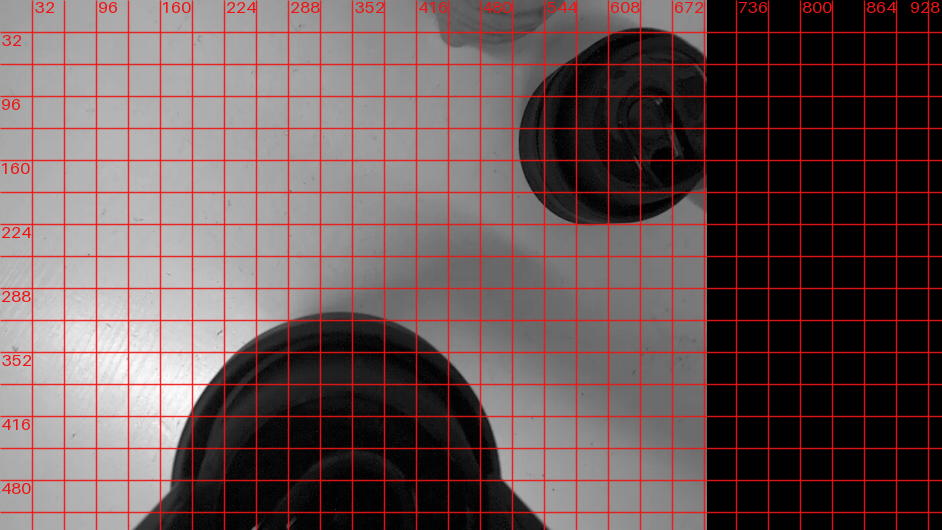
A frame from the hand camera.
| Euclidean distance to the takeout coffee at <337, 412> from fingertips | 2.7 cm. |
